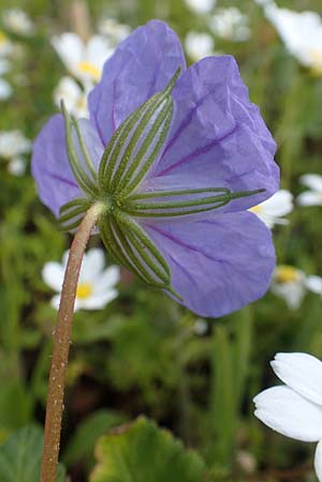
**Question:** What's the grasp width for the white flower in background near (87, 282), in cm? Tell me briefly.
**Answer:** Best guess: 2.1 cm.

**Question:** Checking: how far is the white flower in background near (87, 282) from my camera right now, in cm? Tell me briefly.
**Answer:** Around 33.4 cm.

